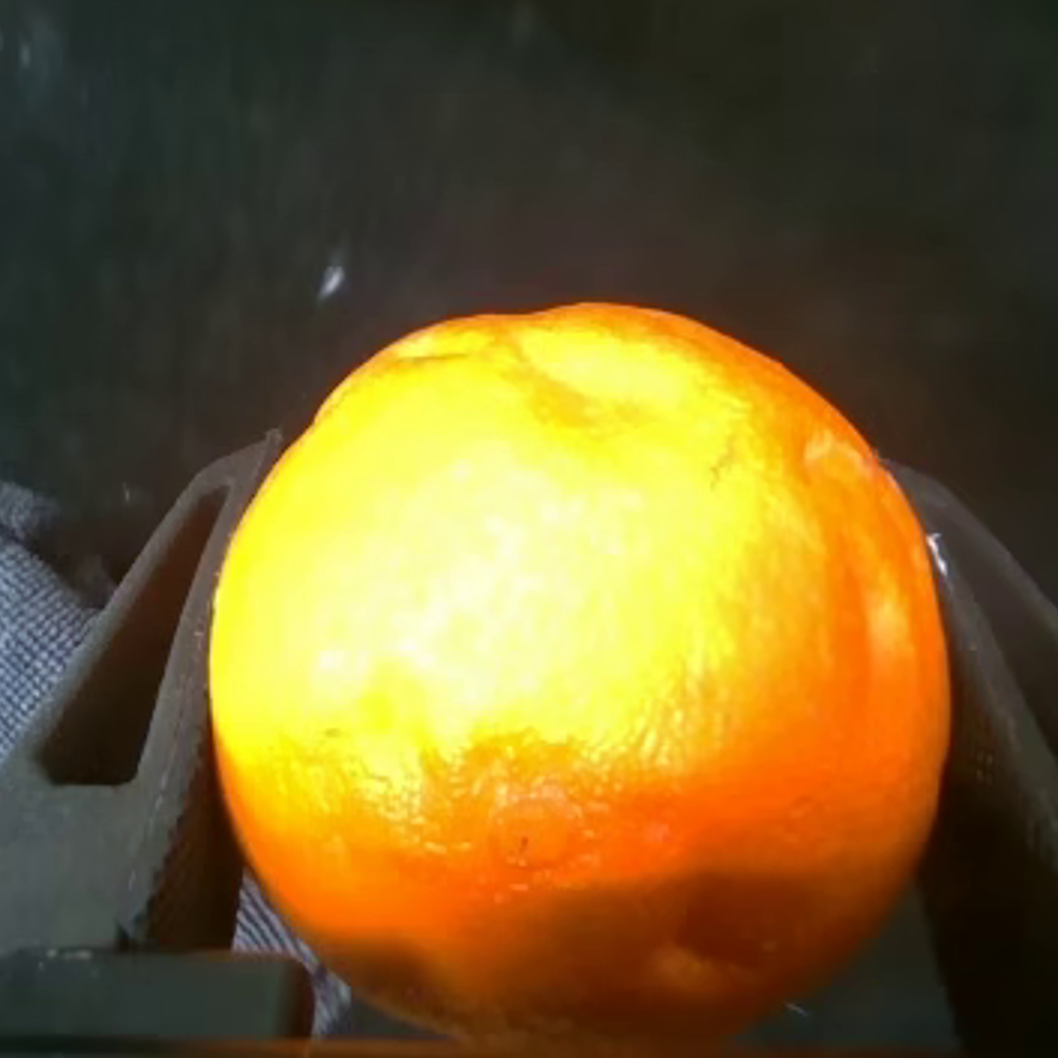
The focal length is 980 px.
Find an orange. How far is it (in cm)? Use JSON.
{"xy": [576, 663], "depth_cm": 6.8}
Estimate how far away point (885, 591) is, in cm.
7.9
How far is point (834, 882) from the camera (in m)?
0.07
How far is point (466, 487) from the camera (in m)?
0.07
